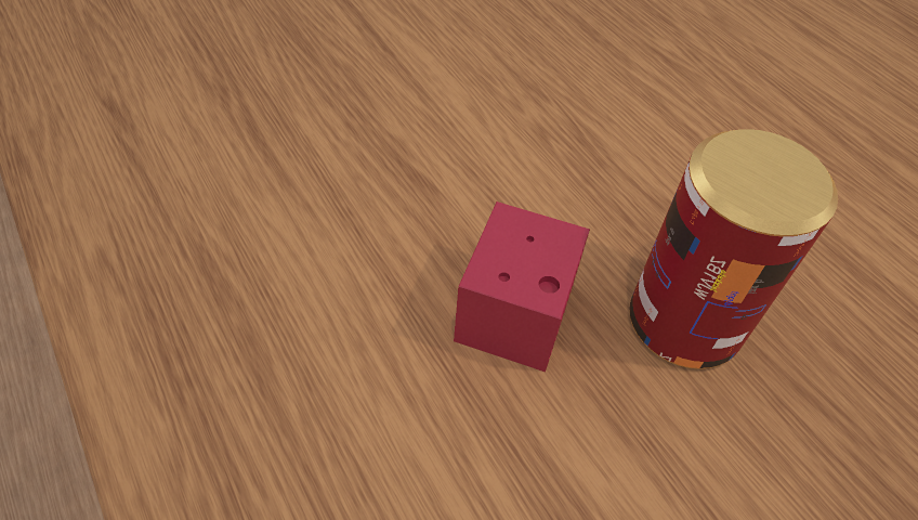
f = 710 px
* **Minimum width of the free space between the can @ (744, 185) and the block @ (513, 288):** 1.3 inches
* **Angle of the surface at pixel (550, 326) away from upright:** 0 degrees
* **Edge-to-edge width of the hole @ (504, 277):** 0.2 inches
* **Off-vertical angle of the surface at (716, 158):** 90 degrees
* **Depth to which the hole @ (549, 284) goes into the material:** 0.2 inches
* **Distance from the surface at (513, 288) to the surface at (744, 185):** 4.6 inches
